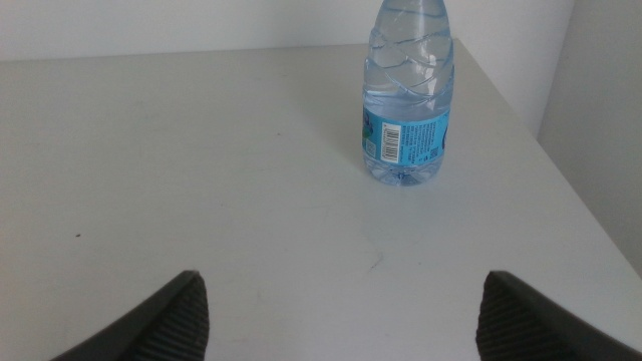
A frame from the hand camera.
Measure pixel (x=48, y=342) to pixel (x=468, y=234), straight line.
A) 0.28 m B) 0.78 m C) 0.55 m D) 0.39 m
A
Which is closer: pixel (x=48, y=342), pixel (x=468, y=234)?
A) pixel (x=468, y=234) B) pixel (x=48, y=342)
B
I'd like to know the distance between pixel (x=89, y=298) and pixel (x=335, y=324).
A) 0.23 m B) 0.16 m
B
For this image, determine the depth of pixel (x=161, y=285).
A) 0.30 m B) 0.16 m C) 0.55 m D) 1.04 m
A
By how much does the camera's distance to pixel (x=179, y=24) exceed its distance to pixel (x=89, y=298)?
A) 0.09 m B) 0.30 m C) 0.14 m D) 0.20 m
B
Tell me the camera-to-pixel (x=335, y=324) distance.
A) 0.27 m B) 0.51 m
A
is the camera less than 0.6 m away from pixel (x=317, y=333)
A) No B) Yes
B
